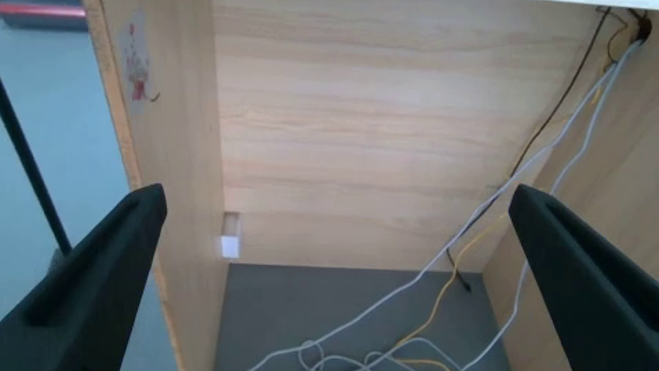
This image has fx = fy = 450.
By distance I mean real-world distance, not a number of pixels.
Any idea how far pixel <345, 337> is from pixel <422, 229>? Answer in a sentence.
As the crow flies, pixel <345, 337> to pixel <422, 229> is 35cm.
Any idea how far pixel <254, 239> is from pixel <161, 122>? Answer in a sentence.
As the crow flies, pixel <254, 239> to pixel <161, 122> is 77cm.
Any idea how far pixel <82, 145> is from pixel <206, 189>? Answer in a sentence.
As the crow flies, pixel <82, 145> to pixel <206, 189> is 105cm.
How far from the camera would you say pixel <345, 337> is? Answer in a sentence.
The camera is separated from pixel <345, 337> by 118cm.
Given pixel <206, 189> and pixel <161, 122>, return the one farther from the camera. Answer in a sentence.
Between pixel <206, 189> and pixel <161, 122>, the greater distance from the camera belongs to pixel <206, 189>.
